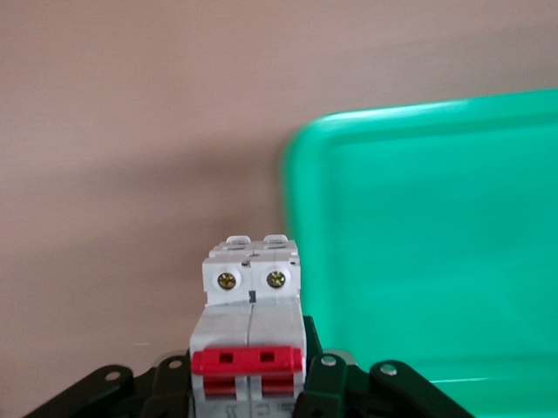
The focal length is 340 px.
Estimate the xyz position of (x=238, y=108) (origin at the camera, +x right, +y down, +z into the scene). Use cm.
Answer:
(-3.1, -7.5, 24.7)

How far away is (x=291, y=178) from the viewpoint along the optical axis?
0.234 m

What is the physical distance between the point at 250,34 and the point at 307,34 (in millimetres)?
39

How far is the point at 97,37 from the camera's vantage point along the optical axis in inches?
9.41

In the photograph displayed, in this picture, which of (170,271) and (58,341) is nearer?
(170,271)

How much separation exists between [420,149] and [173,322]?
0.821ft

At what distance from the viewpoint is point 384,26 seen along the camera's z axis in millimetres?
229

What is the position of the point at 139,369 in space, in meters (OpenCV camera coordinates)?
(-0.131, 0.148, 0.311)

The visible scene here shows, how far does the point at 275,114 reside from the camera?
24.7cm

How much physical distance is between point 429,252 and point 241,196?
15.7 cm

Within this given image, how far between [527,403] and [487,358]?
43 mm

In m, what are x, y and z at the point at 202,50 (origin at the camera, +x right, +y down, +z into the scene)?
(-0.056, -0.113, 0.238)

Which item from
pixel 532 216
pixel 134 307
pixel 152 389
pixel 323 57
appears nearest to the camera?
pixel 152 389

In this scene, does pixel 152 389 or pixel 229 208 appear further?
pixel 229 208

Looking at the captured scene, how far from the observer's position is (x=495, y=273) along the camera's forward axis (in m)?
0.271

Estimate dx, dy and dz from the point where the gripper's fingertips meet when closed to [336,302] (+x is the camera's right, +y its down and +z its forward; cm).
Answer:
(5.7, 1.8, 12.0)

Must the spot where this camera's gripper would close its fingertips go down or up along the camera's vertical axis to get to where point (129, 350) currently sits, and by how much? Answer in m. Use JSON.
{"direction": "down", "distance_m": 0.069}

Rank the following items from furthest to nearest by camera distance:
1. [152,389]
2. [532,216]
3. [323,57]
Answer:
[532,216], [323,57], [152,389]

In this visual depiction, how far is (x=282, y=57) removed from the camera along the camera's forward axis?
0.778 ft

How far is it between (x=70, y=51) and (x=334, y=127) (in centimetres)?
19.9

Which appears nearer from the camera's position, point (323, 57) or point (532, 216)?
point (323, 57)

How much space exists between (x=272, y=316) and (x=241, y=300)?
0.016m

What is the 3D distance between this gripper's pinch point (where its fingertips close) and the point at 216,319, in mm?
49

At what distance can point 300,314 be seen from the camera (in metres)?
0.123

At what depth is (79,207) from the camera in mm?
273

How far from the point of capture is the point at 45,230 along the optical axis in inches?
10.99

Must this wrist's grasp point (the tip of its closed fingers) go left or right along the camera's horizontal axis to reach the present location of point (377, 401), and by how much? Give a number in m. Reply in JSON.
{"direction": "right", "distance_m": 0.040}
